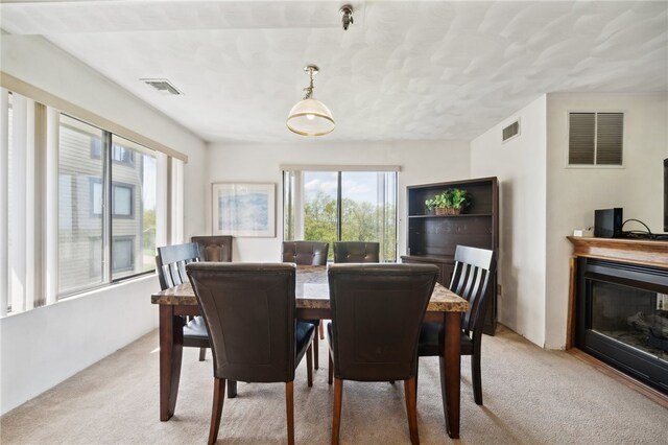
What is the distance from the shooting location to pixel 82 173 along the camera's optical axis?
2178mm

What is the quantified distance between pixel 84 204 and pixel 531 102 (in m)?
4.17

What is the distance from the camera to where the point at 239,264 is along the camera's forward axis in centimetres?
116

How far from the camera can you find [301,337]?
63.5 inches

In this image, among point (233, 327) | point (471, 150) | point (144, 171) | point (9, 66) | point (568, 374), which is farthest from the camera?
point (471, 150)

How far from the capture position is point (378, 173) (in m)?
4.06

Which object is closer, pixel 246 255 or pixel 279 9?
pixel 279 9

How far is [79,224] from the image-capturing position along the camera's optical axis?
84.3 inches

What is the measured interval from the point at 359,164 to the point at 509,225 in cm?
206

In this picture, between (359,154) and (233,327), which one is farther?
(359,154)

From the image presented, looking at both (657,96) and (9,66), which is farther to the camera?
(657,96)

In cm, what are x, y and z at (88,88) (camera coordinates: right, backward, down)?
(-195, -212, -107)

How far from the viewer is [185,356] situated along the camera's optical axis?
235 cm

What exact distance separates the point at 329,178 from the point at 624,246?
10.4 ft

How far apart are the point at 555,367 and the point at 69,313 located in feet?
12.6

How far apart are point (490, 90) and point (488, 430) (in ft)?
8.55

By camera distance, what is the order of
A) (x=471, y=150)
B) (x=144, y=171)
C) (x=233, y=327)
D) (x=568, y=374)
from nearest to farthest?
(x=233, y=327)
(x=568, y=374)
(x=144, y=171)
(x=471, y=150)

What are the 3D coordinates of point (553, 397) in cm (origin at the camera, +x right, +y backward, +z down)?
(150, -182, 119)

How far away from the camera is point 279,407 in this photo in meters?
1.69

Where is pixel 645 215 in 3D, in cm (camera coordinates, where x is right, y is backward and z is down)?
(283, -242, -6)

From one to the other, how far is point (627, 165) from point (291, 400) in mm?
3450

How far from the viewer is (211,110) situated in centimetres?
286

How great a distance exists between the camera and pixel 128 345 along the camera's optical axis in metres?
2.51
